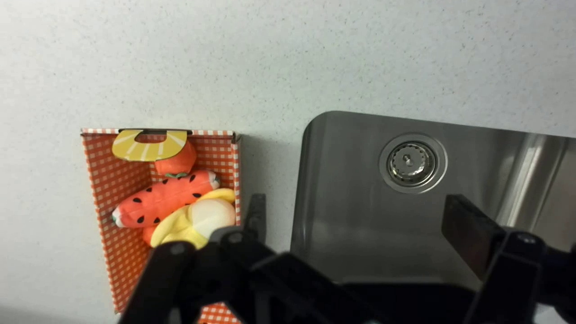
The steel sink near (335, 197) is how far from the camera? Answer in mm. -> 622 millimetres
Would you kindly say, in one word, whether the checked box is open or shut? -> Open.
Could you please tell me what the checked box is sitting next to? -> The metal sink.
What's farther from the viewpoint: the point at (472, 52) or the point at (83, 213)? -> The point at (83, 213)
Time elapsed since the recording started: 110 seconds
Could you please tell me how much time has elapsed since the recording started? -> 110 seconds have elapsed since the recording started.
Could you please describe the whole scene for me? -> A speckled, pale countertop is seen from above, with a stainless steel sink set into it on the right. To the left is a box with an orange-and-white checked pattern holding colourful soft-looking items, including a red one with black spots and a yellow and white one. Dark gripper parts are visible along the bottom of the view.
